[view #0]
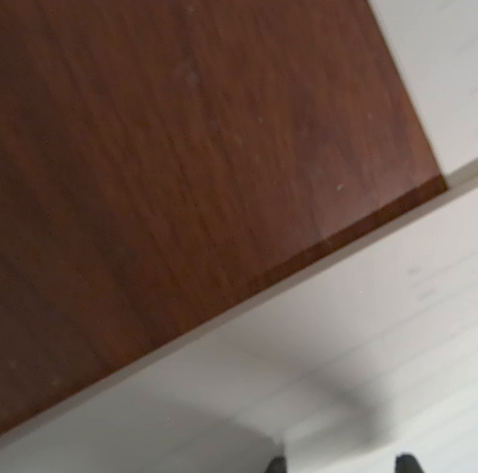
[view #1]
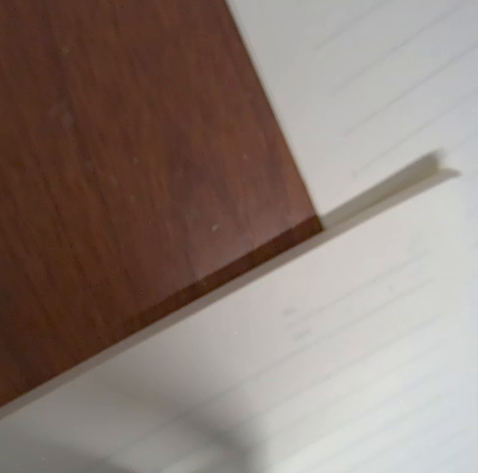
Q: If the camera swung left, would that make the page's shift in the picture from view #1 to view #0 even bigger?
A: yes
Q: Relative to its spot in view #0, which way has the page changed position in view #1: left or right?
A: left
